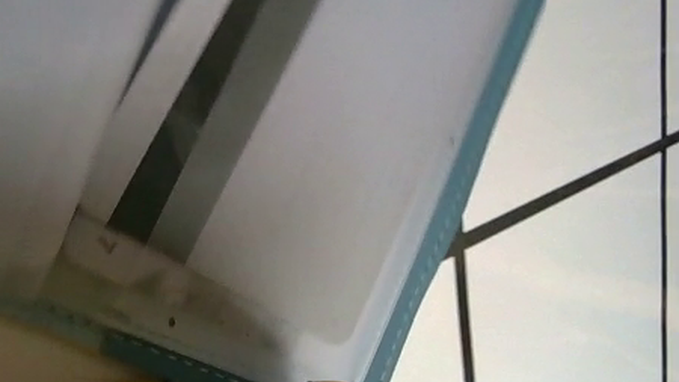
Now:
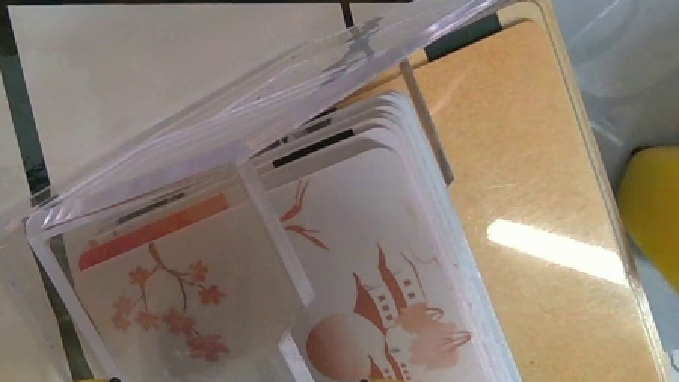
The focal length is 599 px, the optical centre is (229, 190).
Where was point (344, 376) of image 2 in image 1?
moved
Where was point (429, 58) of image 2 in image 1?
moved
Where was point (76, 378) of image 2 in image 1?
on the gripper
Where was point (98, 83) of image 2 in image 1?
out of view
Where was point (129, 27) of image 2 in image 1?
out of view
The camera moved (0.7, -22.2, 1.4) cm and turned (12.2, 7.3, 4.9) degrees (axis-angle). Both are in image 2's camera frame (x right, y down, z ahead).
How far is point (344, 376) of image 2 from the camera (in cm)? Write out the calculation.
Same point in image 1: it moved, so can't triangulate
Depth by eye ≈ 9.4 cm
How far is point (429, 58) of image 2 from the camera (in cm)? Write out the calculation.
Same point in image 1: it moved, so can't triangulate
Depth by eye ≈ 10.0 cm
